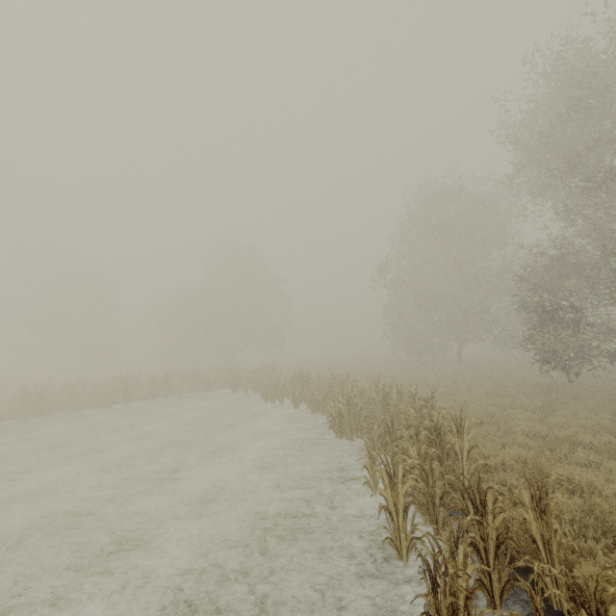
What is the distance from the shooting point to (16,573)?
5.99 metres

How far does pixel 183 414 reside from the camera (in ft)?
58.9

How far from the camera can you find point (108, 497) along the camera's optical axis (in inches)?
350

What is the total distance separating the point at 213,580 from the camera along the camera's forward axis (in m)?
5.43

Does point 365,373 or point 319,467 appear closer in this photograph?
point 319,467

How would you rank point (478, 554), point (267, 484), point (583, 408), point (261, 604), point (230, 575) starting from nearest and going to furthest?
1. point (478, 554)
2. point (261, 604)
3. point (230, 575)
4. point (267, 484)
5. point (583, 408)

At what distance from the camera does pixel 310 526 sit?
263 inches

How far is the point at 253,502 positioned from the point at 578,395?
1587 cm

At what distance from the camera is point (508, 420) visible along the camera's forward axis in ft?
37.3

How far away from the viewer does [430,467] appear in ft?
19.2

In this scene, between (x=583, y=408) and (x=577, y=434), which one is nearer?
(x=577, y=434)

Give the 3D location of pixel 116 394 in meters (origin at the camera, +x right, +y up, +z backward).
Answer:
(-12.94, -5.83, -20.86)

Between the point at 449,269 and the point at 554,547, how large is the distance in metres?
27.2

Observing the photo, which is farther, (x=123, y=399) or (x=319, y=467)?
(x=123, y=399)

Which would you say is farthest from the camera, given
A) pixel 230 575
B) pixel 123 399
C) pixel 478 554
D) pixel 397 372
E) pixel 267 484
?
pixel 397 372

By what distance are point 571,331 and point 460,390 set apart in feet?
18.3

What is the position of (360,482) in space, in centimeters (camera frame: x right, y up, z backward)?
(142, -472, -832)

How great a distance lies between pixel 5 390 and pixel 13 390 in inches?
72.2

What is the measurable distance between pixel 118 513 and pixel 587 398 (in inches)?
735

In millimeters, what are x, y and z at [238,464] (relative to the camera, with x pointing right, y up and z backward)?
(-2398, -5376, -10586)
